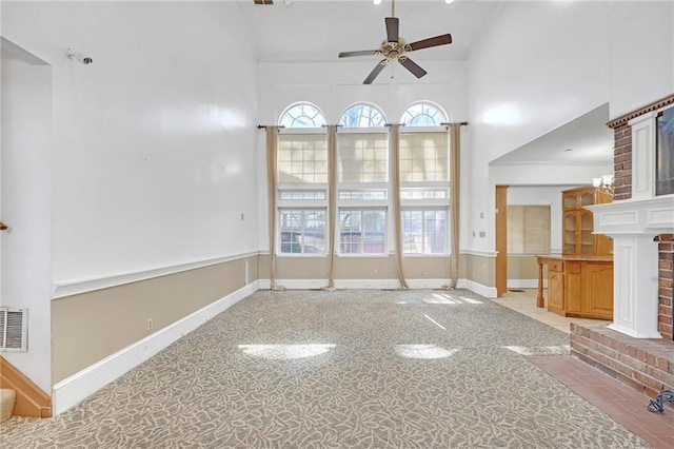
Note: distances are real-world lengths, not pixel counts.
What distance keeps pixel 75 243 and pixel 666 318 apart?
482 centimetres

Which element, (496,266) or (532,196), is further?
(532,196)

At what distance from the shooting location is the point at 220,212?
4.89 meters

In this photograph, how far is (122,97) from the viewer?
9.17 ft

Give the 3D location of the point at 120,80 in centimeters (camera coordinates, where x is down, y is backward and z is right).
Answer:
(-130, -278, -196)

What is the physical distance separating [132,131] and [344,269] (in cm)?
517

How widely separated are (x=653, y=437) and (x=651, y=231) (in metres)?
1.56

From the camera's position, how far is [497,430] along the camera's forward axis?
198 centimetres

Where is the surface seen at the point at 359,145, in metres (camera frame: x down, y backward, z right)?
(-1.86, -7.23, 0.54)

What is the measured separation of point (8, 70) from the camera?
2.10 meters

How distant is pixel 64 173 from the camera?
223 cm

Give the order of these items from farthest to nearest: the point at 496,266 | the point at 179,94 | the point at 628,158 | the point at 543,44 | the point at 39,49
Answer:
the point at 496,266 → the point at 543,44 → the point at 179,94 → the point at 628,158 → the point at 39,49

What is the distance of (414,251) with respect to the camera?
23.8 ft

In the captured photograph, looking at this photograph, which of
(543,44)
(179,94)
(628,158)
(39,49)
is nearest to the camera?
(39,49)

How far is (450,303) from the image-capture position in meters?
5.68

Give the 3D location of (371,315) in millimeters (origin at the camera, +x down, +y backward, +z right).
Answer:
(1419, -4766, 533)

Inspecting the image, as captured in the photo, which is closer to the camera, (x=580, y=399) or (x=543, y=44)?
(x=580, y=399)

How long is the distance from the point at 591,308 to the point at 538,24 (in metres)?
4.28

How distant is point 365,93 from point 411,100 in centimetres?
108

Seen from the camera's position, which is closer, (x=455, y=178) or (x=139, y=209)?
(x=139, y=209)

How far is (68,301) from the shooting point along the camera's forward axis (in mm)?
2250

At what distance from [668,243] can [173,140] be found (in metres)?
4.92

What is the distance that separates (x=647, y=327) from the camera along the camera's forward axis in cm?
265
